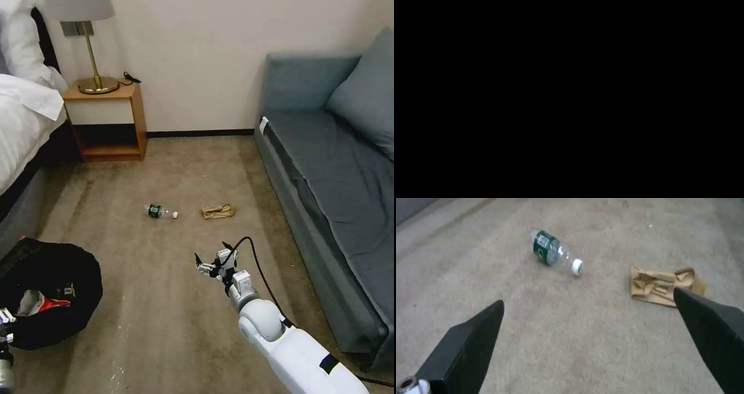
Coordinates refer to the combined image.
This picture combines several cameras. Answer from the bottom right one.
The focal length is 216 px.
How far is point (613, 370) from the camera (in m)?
0.397
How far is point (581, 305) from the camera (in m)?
0.513
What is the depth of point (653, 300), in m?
0.520
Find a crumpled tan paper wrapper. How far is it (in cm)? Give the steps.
Position in the image: (664, 286)
Endpoints: (630, 287), (705, 287)
Size in pixels = 705 - 630 = 75 px
Physical size ~ 17.3 cm
Distance = focal length * physical size / size in pixels = 216 * 17.3 / 75 = 49.8 cm
